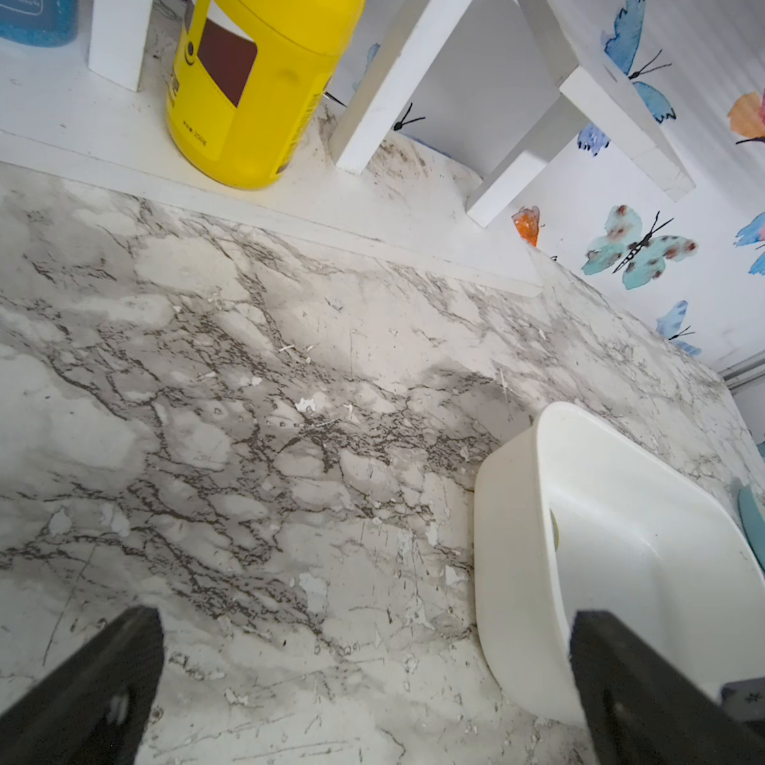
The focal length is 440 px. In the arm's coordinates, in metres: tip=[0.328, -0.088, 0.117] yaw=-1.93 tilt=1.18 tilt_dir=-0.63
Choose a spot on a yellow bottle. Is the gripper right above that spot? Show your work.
Yellow bottle: pixel (266, 36)
Where the gripper would land: (213, 669)
Error right in the image ~ -0.056 m (measured in the arm's xy plane; from this camera angle, the point appears right of the landing spot)
Error up in the image ~ 0.214 m
Image right, in the arm's axes = (cos(yaw), sin(yaw)) = (cos(-1.93), sin(-1.93)) = (-0.352, -0.936)
Image up, in the arm's axes = (-sin(yaw), cos(yaw)) = (0.936, -0.352)
Move = error right * image right + error up * image up = -0.056 * (-0.352, -0.936) + 0.214 * (0.936, -0.352) = (0.220, -0.023) m
New position = tip + move = (0.328, -0.088) + (0.220, -0.023) = (0.548, -0.111) m
Length of the move = sqrt(0.220**2 + (-0.023)**2) = 0.221 m
Lined up (within 0.02 m)? 0.221 >= 0.02, so no
